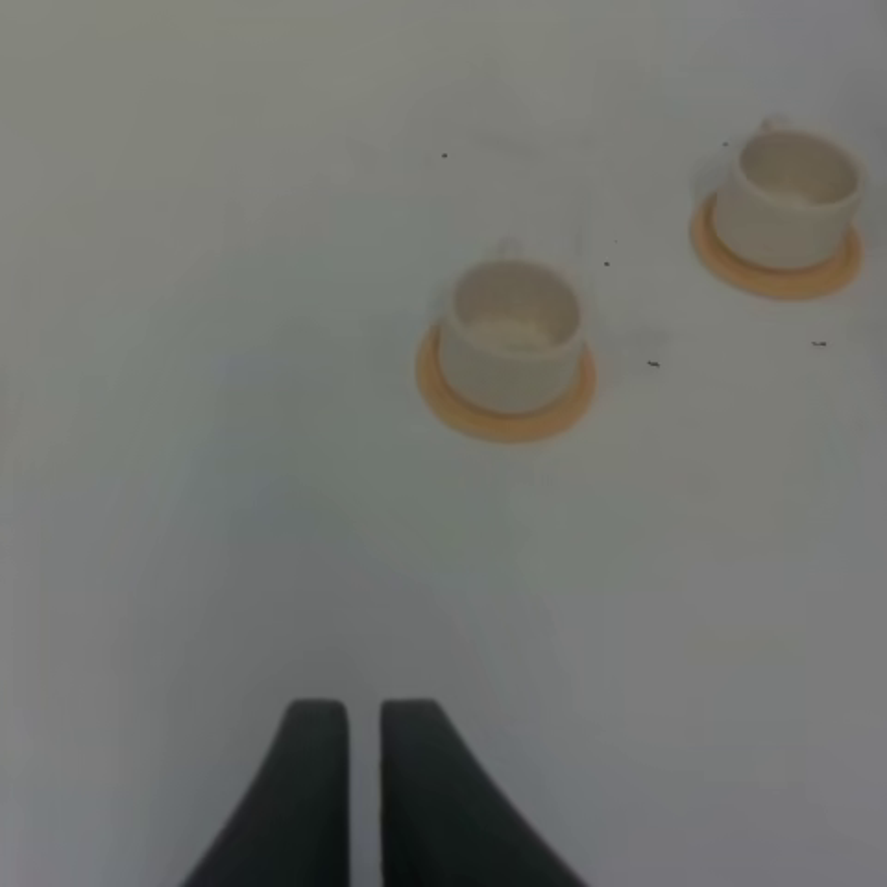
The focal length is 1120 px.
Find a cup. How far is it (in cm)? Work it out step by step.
Location: (789, 194)
Edge pixels: (759, 267), (816, 135)
Span in pixels = sqrt((816 - 759)**2 + (267 - 135)**2) = 144 px
Physical span ~ 5.3 cm
Depth = focal length * physical span / span in pixels = 1120 * 5.3 / 144 = 41.2 cm
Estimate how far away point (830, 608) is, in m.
0.353
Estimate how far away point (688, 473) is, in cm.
38.2
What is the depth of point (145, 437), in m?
0.392
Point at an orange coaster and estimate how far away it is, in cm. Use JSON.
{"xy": [832, 276], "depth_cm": 43.1}
